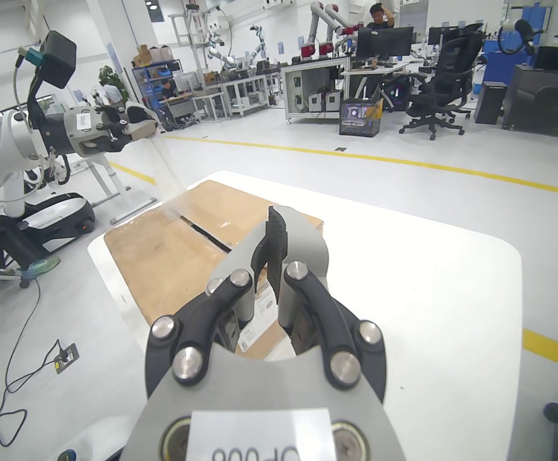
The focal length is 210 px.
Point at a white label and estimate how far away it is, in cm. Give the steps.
Location: (293, 434)
Opposite edges: (188, 434), (332, 434)
Apparent size = 332 - 188 = 144 px
True size ~ 3.5 cm
Distance from the camera = focal length * true size / apparent size = 210 * 3.5 / 144 = 5.1 cm
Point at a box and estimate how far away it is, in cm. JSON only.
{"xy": [165, 261], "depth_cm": 28.6}
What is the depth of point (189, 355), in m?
0.060
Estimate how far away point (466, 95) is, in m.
2.219
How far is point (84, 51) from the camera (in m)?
4.998
